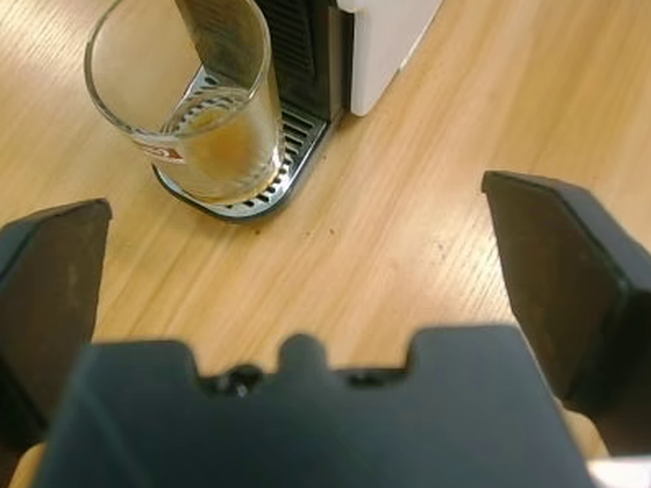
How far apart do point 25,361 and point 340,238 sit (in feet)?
0.669

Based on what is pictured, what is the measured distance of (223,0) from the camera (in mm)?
198

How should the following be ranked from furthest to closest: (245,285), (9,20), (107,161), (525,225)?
(9,20) > (107,161) > (245,285) > (525,225)

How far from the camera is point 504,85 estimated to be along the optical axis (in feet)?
0.971

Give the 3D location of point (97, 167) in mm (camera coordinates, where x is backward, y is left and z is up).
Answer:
(-288, 138, 46)

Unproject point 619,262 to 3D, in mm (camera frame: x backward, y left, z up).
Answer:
(-79, -46, -3)

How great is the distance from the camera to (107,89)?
0.189 metres

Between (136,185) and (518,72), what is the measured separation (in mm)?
239

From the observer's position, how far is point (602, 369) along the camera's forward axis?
85 millimetres

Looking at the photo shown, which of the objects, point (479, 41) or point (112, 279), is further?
point (479, 41)

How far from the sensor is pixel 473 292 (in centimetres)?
26.4

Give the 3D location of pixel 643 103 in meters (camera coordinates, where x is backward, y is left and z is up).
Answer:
(-0.290, -0.184, 0.081)

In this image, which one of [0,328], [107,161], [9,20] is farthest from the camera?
[9,20]

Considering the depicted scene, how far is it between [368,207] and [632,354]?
0.202 meters

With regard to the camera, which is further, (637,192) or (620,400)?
(637,192)

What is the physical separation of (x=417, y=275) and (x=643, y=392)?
0.613 ft

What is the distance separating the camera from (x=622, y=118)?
0.288 m

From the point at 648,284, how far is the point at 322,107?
0.200 meters

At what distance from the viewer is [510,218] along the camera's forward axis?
0.355 ft

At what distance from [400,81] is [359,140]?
47 mm

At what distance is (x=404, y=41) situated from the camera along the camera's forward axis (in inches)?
10.70

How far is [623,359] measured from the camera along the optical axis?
83 mm
